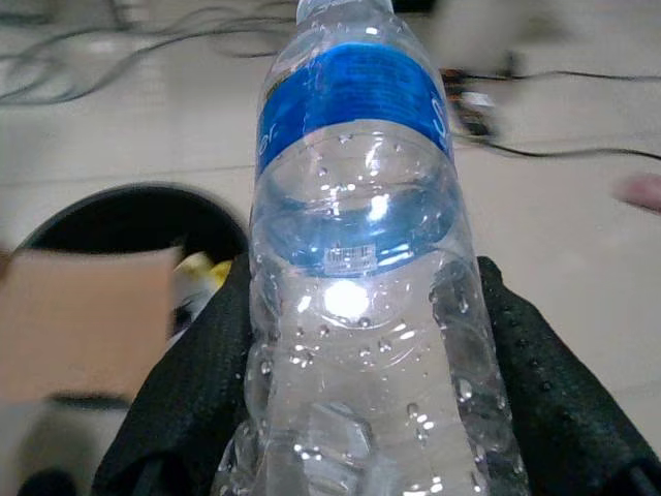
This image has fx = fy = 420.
The distance from the camera to the surface at (636,145) is 100.0 cm.
Between the surface at (540,186) and the surface at (360,258), the greater distance from the camera belongs to the surface at (540,186).
Of the surface at (655,211) and the surface at (618,409), the shallower in depth is the surface at (618,409).
The distance separating the surface at (25,117) and the surface at (33,62) is roughly 18.1 cm.
Looking through the camera, the surface at (25,117) is about 89.0 cm away.
Looking through the camera, the surface at (33,62) is about 97.5 cm away.
